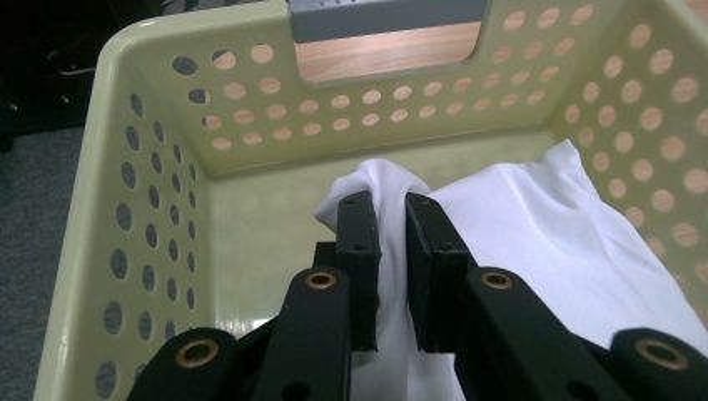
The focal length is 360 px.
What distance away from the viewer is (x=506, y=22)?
15.0 cm

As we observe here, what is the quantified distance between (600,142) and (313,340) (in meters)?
0.18

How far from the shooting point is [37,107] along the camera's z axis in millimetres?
1063

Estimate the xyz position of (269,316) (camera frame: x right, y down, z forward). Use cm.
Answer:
(-3.8, 5.2, 16.2)

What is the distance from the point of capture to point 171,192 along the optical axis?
5.68 inches

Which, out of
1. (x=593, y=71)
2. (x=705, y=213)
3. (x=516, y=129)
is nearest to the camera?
(x=705, y=213)

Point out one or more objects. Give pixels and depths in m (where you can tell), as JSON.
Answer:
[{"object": "white garment", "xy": [518, 226]}, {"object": "basket wall", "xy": [149, 167], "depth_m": 0.131}]

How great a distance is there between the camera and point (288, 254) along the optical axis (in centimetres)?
17.5

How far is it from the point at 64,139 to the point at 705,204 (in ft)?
4.43

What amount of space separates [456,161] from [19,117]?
1.36 meters

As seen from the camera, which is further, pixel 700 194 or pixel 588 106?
pixel 588 106

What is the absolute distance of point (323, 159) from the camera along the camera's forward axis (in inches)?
7.79

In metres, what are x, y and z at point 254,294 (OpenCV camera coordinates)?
(-0.046, 0.043, 0.166)

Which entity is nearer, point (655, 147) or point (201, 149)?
point (655, 147)

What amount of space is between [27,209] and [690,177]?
4.183 feet

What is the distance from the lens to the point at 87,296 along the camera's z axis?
0.09 meters

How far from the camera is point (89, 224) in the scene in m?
0.09

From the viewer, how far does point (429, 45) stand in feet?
0.79
